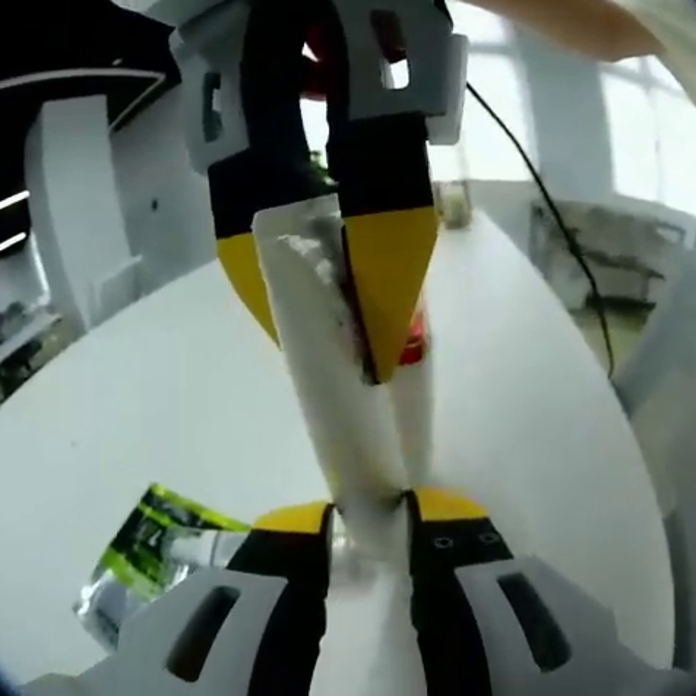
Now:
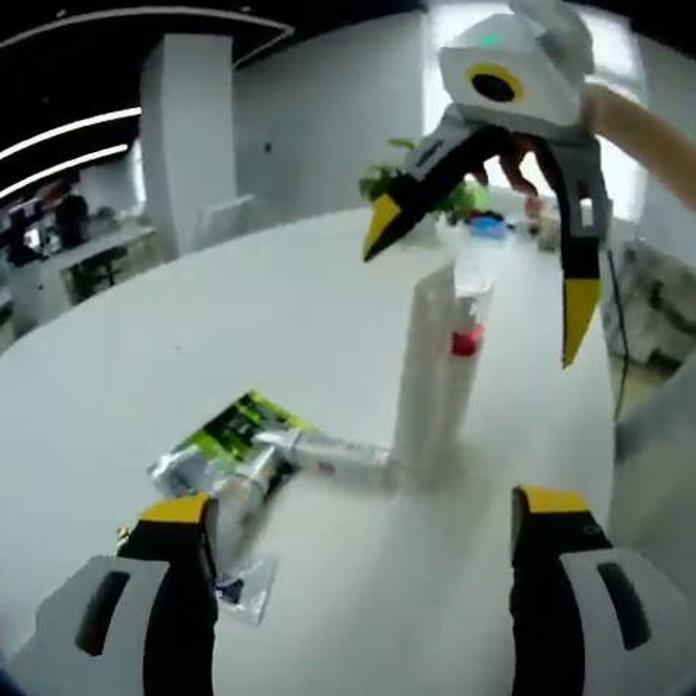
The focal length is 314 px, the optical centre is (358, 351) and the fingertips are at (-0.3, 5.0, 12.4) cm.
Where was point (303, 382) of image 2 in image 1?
[211, 457]
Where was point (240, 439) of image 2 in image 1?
[152, 554]
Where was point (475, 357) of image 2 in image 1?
[426, 360]
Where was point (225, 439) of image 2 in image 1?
[137, 557]
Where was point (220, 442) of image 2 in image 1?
[132, 562]
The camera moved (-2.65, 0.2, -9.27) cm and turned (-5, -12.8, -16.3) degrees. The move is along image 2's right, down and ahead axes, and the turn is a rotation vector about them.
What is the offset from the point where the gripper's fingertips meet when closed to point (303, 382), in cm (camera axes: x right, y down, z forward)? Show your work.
Same point in image 1: (211, 457)
Lens distortion: too large to triangulate
Estimated depth ~ 37.9 cm
Right of the camera ~ -6.8 cm
Down from the camera ~ 3.8 cm
Offset = (right, down, depth) - fingertips = (-6.8, 3.8, 37.9) - (-0.3, 5.0, 12.4) = (-6.5, -1.2, 25.5) cm
Would closing now pinch that exact spot? no
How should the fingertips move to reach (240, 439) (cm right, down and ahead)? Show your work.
Same point in image 1: (152, 554)
Lens distortion: too large to triangulate
Estimated depth ~ 29.3 cm
Right of the camera ~ -12.0 cm
Down from the camera ~ 8.9 cm
Offset = (right, down, depth) - fingertips = (-12.0, 8.9, 29.3) - (-0.3, 5.0, 12.4) = (-11.7, 3.9, 16.9) cm
Would closing now pinch that exact spot? no
